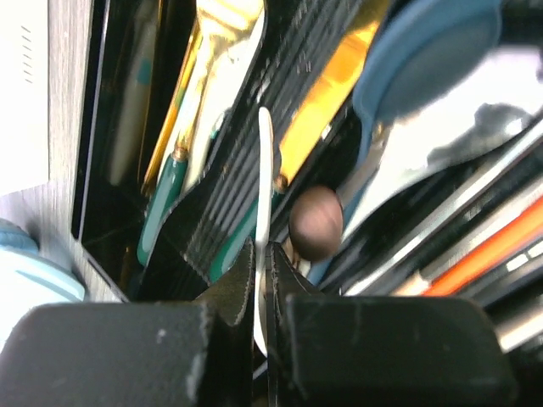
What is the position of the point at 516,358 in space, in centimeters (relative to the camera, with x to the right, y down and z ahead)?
(9.5, 6.0, 12.9)

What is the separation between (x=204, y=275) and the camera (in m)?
0.223

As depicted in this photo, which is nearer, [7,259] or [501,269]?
[501,269]

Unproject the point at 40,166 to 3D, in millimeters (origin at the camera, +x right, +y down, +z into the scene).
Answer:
(-213, -36, 303)

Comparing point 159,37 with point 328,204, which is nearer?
point 328,204

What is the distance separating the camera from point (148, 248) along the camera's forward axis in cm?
20.2

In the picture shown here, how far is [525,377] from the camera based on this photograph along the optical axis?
0.425 feet

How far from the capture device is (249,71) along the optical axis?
0.146 meters

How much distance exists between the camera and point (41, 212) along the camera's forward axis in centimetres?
36.0

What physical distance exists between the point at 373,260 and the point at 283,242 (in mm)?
42

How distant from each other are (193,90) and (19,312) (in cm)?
28.7

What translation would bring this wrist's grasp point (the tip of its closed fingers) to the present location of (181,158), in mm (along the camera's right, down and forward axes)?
(-45, -43, 29)

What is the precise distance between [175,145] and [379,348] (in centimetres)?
16.8

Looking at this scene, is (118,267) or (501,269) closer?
(501,269)

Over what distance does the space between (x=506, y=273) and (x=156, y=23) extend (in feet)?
0.573

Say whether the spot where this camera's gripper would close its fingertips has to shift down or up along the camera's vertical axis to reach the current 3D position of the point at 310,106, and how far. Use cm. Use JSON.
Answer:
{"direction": "up", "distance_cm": 5.9}

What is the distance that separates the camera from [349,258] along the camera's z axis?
0.154m

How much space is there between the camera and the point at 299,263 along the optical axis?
0.148 m

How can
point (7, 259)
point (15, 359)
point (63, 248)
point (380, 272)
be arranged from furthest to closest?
point (63, 248) → point (7, 259) → point (380, 272) → point (15, 359)

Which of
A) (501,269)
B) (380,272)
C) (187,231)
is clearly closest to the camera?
(501,269)

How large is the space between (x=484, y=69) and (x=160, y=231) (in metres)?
0.177

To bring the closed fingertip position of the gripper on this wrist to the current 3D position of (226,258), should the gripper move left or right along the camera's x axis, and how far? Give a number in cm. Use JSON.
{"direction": "left", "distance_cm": 2.5}

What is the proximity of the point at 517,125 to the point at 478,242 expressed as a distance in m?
0.043

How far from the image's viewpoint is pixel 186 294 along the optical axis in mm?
210

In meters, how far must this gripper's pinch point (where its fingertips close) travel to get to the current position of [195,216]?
0.073

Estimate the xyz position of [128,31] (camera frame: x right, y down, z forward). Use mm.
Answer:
(-61, -74, 140)

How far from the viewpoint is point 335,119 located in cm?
13.4
